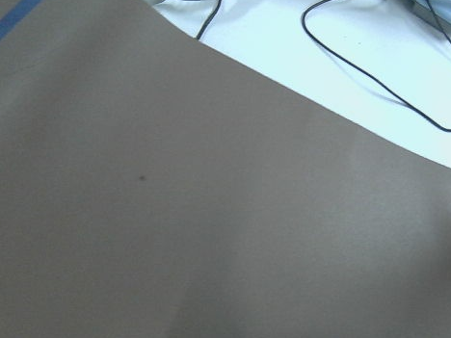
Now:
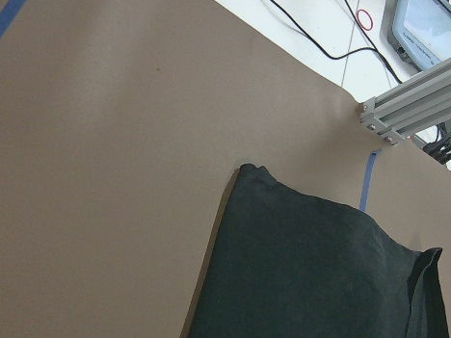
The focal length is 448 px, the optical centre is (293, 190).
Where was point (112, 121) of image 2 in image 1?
[44, 273]
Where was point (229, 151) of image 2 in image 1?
[259, 303]
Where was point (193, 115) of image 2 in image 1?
[196, 245]
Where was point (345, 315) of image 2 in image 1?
out of view
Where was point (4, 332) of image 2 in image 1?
out of view
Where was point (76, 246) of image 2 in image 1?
out of view
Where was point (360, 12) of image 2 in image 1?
out of view
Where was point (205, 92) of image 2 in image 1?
[221, 206]
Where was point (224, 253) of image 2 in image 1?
out of view
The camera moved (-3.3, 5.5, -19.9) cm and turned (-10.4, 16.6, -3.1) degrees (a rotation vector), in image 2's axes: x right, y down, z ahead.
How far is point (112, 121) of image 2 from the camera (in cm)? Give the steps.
Same point in image 1: (44, 273)
Lens distortion: small
With the camera's turn undone = (44, 273) rotated by (10.4, -16.6, 3.1) degrees = (-162, 180)
Parallax in x = -162 - 112 = -274 px
Pixels from centre = -162 - 293 = -455 px
Depth = (focal length * move right - pixels from centre * move ahead) / parallax = (448 * (-3.3) - (-455) * (-19.9)) / (-274) = (-1478.4 - 9054.5) / (-274) = -10532.9 / (-274) = 38.4 cm
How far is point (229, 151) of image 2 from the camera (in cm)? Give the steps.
Same point in image 1: (259, 303)
Lens distortion: small
With the camera's turn undone = (259, 303) rotated by (10.4, -16.6, 3.1) degrees = (120, 218)
Parallax in x = 120 - 229 = -109 px
Pixels from centre = 120 - 293 = -173 px
Depth = (focal length * move right - pixels from centre * move ahead) / parallax = (448 * (-3.3) - (-173) * (-19.9)) / (-109) = (-1478.4 - 3442.7) / (-109) = -4921.1 / (-109) = 45.1 cm
